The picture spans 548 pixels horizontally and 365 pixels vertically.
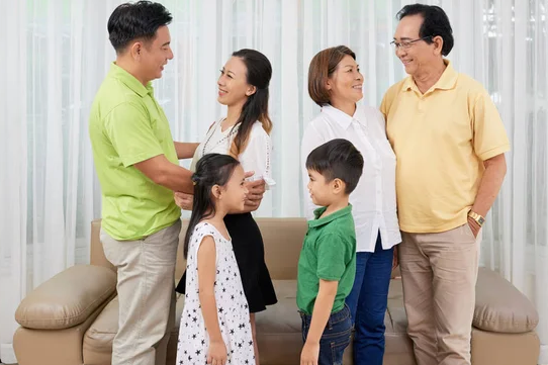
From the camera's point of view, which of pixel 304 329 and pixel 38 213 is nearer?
pixel 304 329

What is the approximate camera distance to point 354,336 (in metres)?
2.57

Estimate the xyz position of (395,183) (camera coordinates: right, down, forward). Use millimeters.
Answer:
(462, 4, 2389)

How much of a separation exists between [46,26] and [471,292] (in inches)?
97.3

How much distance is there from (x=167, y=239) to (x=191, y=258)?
0.71ft

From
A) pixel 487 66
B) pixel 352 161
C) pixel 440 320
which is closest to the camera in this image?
pixel 352 161

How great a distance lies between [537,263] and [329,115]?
1.59 metres

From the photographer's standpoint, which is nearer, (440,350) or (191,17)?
(440,350)

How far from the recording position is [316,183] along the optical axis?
6.76 feet

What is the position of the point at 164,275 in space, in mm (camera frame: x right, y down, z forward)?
(-387, 328, 2243)

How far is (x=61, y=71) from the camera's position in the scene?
331 centimetres

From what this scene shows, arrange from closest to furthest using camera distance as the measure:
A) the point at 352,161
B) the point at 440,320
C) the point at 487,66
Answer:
the point at 352,161
the point at 440,320
the point at 487,66

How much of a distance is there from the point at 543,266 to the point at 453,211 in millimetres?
1176

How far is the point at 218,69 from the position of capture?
3350mm

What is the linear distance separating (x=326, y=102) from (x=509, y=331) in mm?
1205

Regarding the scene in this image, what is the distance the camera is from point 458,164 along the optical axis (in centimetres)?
233

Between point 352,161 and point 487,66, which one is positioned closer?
point 352,161

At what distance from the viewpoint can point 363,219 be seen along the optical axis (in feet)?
7.52

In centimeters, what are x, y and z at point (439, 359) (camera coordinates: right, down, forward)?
(65, 70, 249)

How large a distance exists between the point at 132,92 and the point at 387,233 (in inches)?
40.9

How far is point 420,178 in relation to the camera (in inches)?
91.8

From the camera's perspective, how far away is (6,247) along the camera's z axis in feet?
11.0

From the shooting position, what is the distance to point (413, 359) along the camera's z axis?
2600 mm
